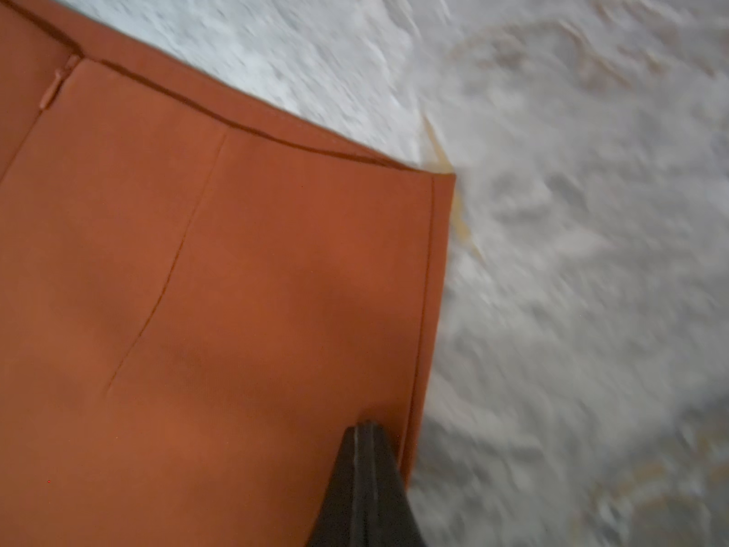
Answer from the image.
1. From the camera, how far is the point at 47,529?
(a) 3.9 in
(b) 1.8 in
a
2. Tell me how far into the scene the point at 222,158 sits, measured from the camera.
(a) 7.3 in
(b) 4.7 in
b
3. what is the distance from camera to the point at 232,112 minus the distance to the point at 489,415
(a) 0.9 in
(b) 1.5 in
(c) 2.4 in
a
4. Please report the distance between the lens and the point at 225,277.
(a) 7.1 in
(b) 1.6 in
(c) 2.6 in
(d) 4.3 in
d
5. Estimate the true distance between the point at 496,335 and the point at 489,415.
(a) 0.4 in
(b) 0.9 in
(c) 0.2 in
b
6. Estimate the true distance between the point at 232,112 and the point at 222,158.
0.7 in
